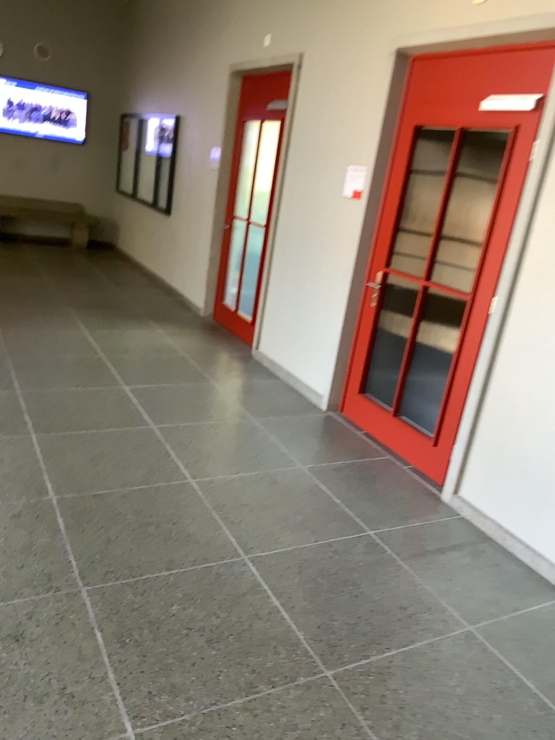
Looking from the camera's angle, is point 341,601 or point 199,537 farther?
point 199,537

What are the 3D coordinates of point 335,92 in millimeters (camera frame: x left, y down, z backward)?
(-421, -1928, -4398)

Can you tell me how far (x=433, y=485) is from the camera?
3.54m

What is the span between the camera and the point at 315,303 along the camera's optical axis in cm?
467

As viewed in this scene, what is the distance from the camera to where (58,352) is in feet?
15.1

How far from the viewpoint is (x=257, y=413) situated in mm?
4148

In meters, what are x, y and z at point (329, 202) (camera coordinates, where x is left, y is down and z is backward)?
(-0.39, -1.17, -4.50)

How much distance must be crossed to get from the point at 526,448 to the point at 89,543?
6.83 ft

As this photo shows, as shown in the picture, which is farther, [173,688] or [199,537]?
[199,537]

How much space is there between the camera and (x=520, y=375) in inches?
120

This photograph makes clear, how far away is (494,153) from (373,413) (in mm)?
1775

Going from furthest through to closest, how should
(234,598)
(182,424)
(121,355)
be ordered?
1. (121,355)
2. (182,424)
3. (234,598)

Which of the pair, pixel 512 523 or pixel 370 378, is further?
pixel 370 378

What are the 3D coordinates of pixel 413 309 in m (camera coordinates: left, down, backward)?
(-0.84, -0.32, -3.77)

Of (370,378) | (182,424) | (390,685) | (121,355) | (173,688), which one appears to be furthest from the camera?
(121,355)

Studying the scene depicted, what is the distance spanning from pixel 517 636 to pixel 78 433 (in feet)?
7.90

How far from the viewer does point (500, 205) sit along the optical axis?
3172 mm

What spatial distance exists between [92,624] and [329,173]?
3440 mm

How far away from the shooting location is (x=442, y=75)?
357 cm

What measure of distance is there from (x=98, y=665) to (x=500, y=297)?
8.00 ft

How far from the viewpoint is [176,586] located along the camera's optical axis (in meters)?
2.38

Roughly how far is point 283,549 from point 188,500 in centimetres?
55

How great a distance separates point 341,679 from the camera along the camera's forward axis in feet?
6.82
